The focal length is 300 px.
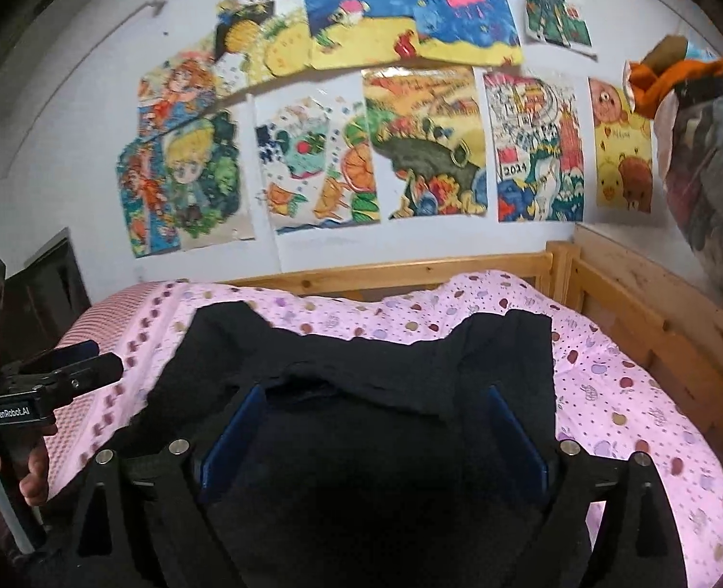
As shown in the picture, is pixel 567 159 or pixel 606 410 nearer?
pixel 606 410

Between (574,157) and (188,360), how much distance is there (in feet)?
2.955

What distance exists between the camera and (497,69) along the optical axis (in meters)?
0.487

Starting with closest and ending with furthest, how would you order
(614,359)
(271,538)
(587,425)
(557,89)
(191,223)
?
1. (271,538)
2. (587,425)
3. (614,359)
4. (557,89)
5. (191,223)

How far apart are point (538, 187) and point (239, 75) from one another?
2.549ft

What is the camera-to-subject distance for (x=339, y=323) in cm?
46.3

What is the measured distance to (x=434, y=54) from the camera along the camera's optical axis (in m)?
0.489

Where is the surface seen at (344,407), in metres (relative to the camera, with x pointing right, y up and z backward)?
(-0.016, -0.103, -0.257)

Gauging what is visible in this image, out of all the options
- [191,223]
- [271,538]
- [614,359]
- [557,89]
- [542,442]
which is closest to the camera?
[542,442]

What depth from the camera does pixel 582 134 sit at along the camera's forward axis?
513 millimetres

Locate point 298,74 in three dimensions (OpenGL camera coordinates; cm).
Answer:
(-15.0, 51.1, -54.2)

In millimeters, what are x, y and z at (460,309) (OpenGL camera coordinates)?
(155, -23, -448)

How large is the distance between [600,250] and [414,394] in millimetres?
545

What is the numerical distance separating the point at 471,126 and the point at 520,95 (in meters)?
0.160

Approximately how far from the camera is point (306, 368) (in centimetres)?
26.3

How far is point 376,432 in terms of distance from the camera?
0.234 m

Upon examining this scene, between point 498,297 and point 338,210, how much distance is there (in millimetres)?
413

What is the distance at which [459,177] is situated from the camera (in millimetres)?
616

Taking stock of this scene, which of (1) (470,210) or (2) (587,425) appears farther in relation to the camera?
(1) (470,210)

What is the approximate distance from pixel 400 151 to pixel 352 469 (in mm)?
614

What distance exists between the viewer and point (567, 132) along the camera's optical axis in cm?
52.1

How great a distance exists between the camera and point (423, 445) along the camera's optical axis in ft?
0.731

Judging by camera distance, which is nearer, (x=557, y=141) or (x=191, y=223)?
(x=557, y=141)
